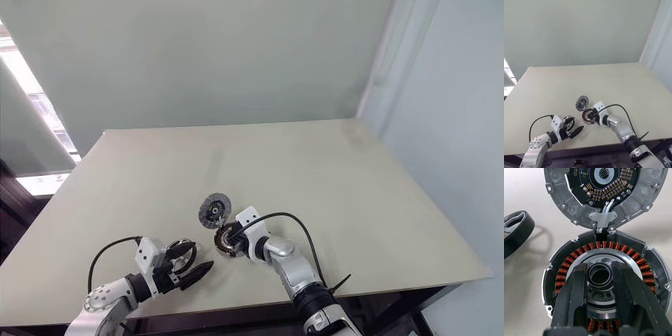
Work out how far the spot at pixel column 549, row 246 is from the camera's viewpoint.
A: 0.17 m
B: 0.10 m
A
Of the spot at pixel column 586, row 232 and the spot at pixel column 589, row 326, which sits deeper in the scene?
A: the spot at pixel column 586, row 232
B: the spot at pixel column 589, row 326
A
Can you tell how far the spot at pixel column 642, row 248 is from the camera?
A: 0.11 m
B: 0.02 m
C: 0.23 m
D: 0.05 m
A
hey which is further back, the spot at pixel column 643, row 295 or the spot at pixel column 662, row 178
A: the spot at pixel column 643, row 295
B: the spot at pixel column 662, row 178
B
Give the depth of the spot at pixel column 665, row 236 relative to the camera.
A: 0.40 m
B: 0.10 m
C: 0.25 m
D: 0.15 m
D
